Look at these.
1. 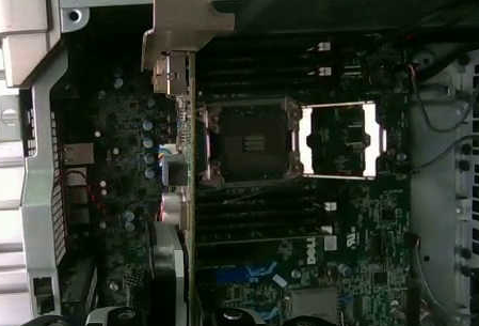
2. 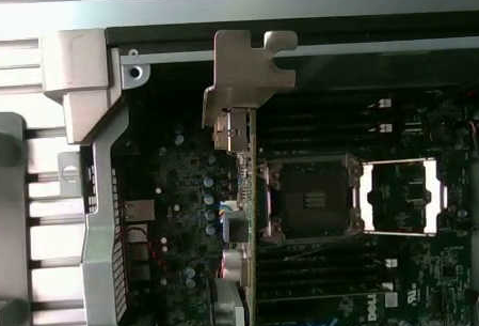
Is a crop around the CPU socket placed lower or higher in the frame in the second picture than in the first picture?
lower
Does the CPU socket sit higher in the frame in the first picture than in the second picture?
yes
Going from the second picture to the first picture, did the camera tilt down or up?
down
